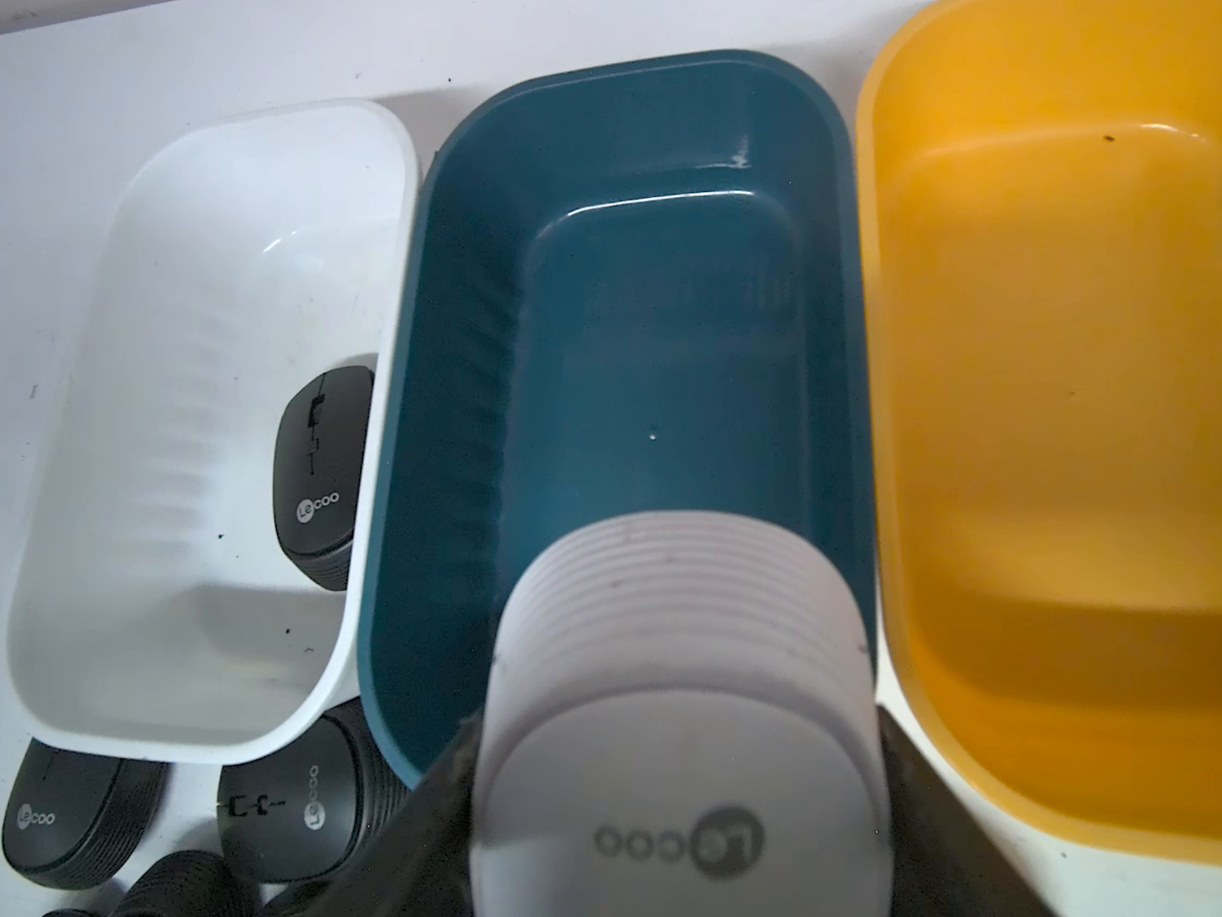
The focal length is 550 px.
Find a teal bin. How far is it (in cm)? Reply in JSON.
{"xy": [631, 363], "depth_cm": 24.9}
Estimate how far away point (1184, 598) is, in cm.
19.3
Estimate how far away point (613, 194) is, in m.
0.263
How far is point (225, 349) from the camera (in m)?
0.293
